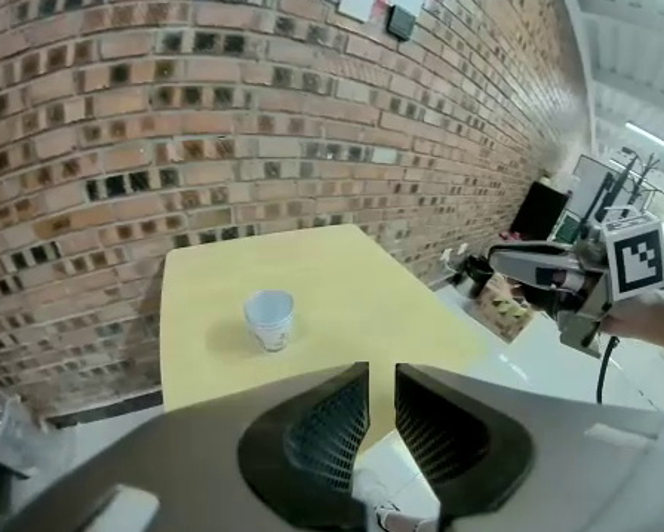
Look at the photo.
(1) Which is nearest the camera out of the point at column 549, row 156 and the point at column 177, row 196?
Solution: point at column 177, row 196
(2) How far does the point at column 562, row 141 lie from the point of view of this shot in metres? Leave out the unit.
Solution: 1.50
(3) From where this photo was taken, how far away is the point at column 544, row 140 in metres? Leave out the unit.
Solution: 1.26
(4) what depth is the point at column 565, row 147 at
Use metres. Leave out the unit.
Solution: 1.66
(5) Camera-to-point at column 297, row 172 range in metres? Leave out the unit.
Solution: 0.63
(6) Give the depth of the point at column 460, row 153 relative to the camera. Use metres. Leave out the unit.
Solution: 0.89
